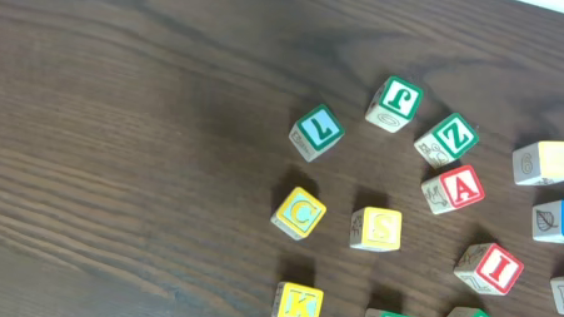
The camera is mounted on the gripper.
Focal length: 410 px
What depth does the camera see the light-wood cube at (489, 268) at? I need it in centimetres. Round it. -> Maybe 31 cm.
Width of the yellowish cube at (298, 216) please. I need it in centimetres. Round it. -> Maybe 3 cm.
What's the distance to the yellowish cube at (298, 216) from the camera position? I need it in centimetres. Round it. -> 31 cm.
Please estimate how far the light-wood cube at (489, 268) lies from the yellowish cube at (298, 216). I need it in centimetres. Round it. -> That's roughly 15 cm.
